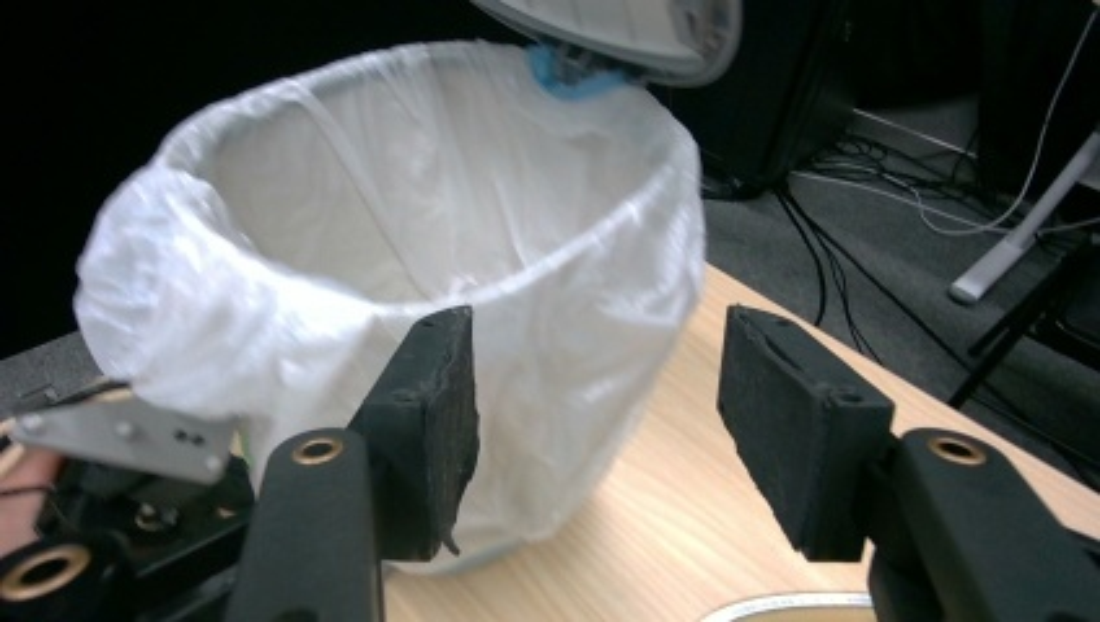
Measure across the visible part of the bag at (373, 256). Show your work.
Physical size ≈ 22.0 cm
Endpoints: (145, 169), (659, 365)
Apparent size = √((659 - 145)² + (365 - 169)²) = 550 px
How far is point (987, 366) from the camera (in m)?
1.006
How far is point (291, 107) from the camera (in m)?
0.274
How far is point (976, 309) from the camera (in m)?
1.477
